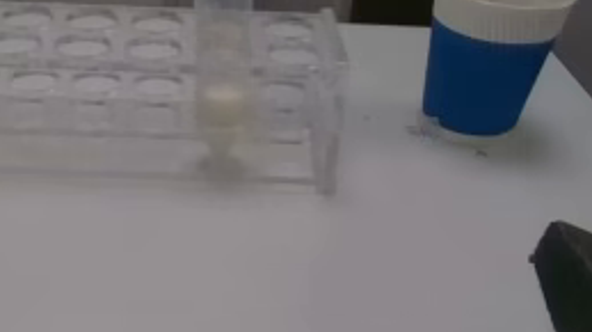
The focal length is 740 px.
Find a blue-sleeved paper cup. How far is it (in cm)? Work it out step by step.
Position in the image: (494, 35)
Edges: (430, 43), (546, 58)
Size in pixels = sqrt((546 - 430)^2 + (58 - 43)^2) = 117 px
Physical size ≈ 6.4 cm
Depth = focal length * physical size / size in pixels = 740 * 6.4 / 117 = 40.5 cm
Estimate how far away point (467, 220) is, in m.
0.397
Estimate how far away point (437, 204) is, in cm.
40.8
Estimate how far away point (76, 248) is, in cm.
36.8
